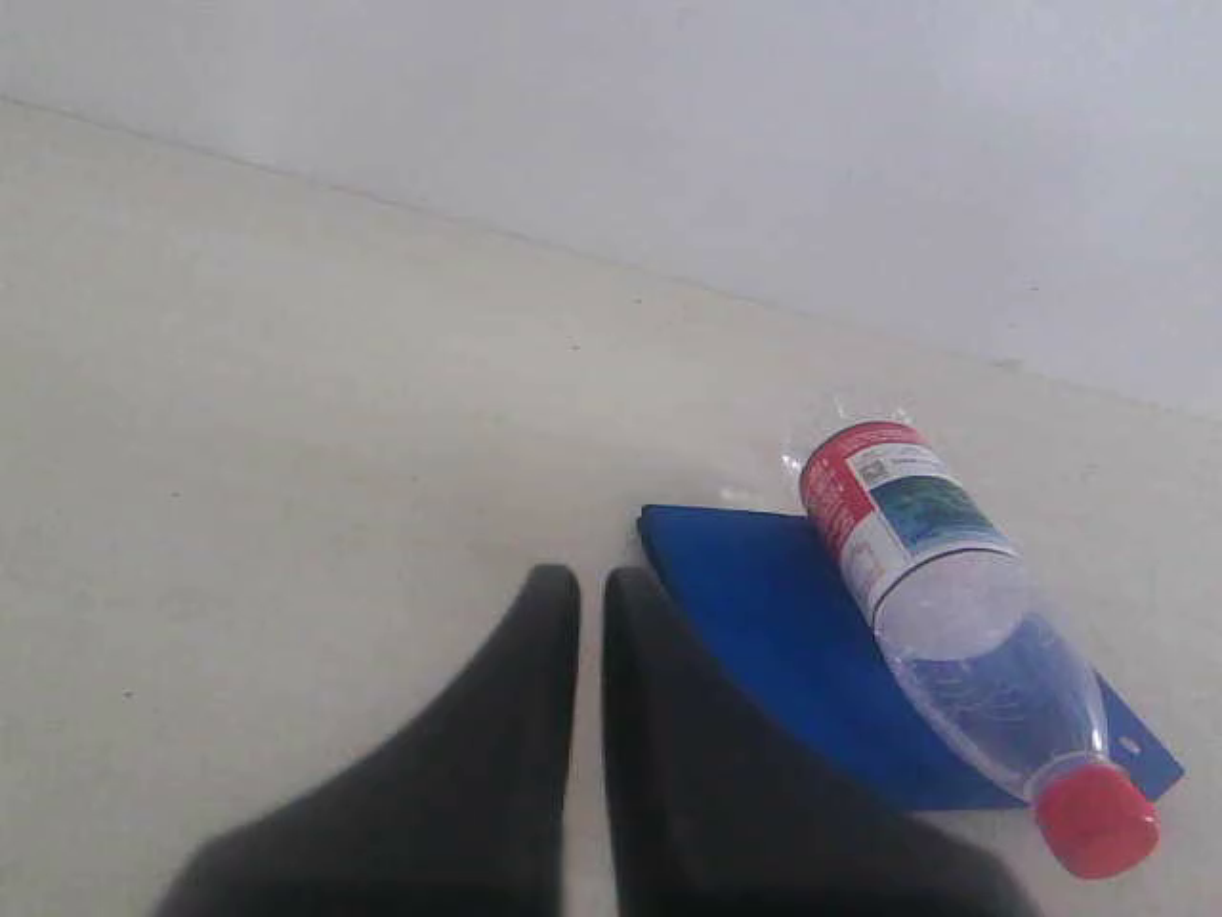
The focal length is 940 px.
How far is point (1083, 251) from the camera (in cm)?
70.1
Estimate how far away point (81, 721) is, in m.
0.294
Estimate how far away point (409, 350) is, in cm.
53.2
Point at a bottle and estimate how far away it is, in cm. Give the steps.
Location: (957, 612)
Edges: (839, 432), (1120, 871)
Span in pixels = sqrt((1120 - 839)**2 + (871 - 432)**2) = 521 px
Actual span ~ 18.6 cm
Depth = focal length * actual span / span in pixels = 940 * 18.6 / 521 = 33.6 cm
